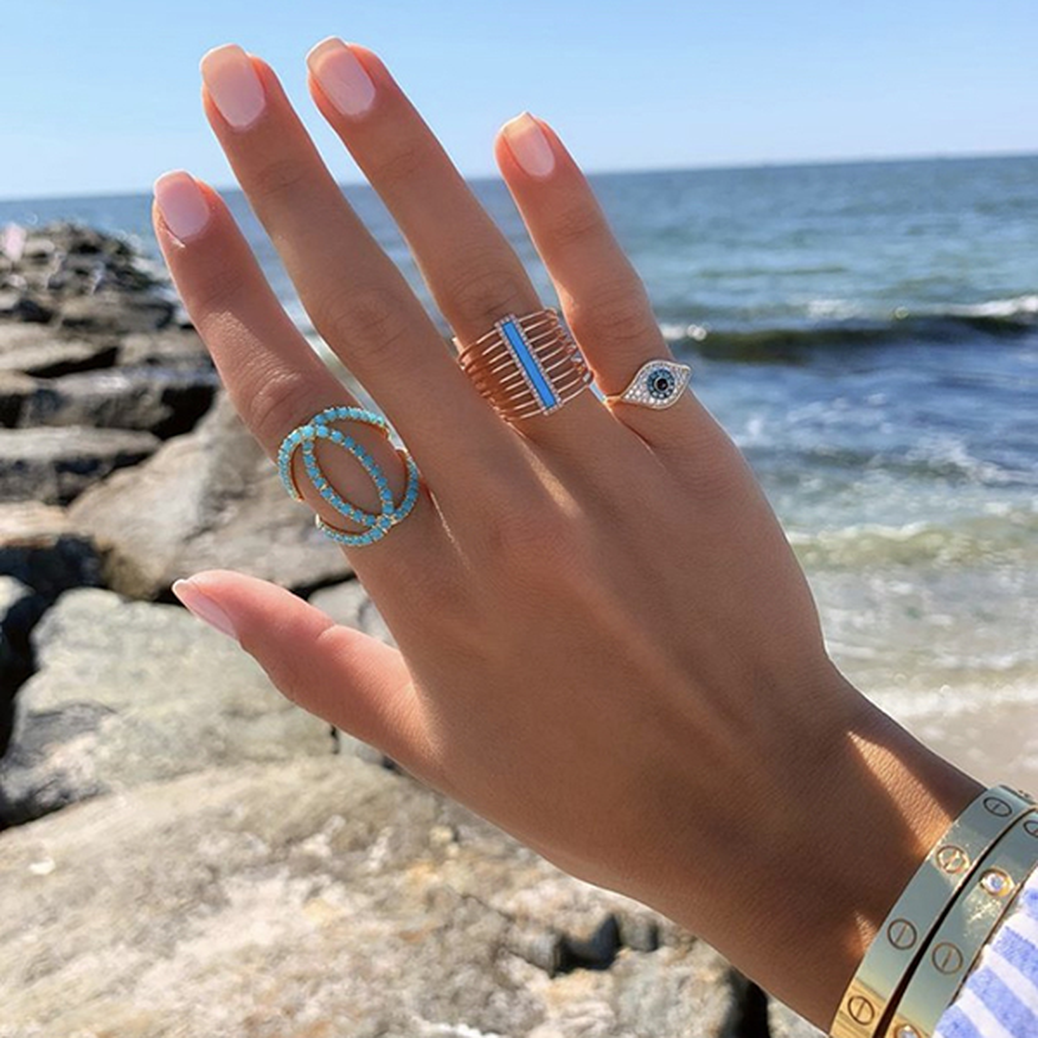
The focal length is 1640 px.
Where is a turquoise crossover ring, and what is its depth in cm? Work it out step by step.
Position in the image: (365, 462)
Edges: (303, 424), (391, 526)
Size in pixels = sqrt((391 - 303)^2 + (526 - 424)^2) = 135 px
Actual size ≈ 2.2 cm
Distance from the camera = focal length * actual size / size in pixels = 1640 * 2.2 / 135 = 26.7 cm
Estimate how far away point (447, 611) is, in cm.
26.7
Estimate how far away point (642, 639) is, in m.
0.269
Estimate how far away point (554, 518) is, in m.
0.269
